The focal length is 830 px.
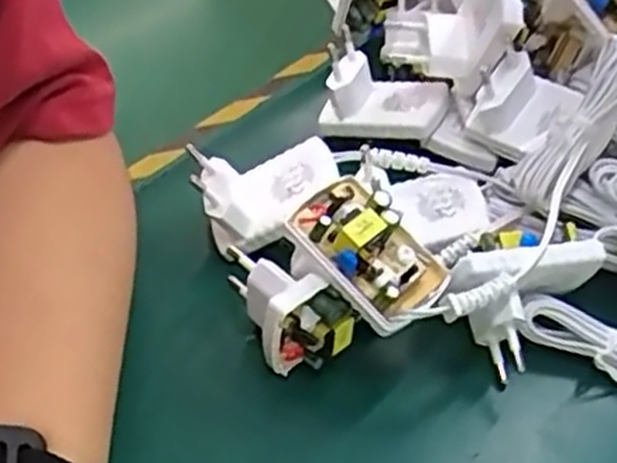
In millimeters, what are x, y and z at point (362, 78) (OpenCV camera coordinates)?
(27, -78, 425)

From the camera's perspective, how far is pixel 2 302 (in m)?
0.256

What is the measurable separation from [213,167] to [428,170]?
0.094 m

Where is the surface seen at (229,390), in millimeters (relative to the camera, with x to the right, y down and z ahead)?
(-30, 61, 320)

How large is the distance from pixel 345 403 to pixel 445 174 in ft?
0.369

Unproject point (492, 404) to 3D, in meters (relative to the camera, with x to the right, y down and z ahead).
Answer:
(0.073, 0.068, 0.333)

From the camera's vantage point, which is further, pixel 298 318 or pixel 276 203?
pixel 276 203

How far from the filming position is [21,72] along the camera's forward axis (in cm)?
27.6

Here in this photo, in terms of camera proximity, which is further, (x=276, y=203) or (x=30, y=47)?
(x=276, y=203)

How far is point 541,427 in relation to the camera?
1.075 ft

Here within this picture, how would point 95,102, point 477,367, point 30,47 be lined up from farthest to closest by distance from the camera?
point 477,367 → point 95,102 → point 30,47

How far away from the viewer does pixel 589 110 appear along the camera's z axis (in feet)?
1.113

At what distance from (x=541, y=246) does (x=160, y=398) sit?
159mm

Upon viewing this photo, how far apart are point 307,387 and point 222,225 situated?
78 mm

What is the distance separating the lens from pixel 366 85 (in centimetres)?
42.5

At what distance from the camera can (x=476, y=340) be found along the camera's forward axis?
0.339 meters

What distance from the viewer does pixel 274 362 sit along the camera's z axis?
1.051 feet

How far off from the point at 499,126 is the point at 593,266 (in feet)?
0.259

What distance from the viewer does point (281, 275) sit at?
318 mm

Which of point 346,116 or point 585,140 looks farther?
point 346,116

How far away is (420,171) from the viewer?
369 millimetres

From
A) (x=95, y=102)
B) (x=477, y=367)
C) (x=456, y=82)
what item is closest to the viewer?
(x=95, y=102)

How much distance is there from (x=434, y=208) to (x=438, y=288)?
5.8 cm
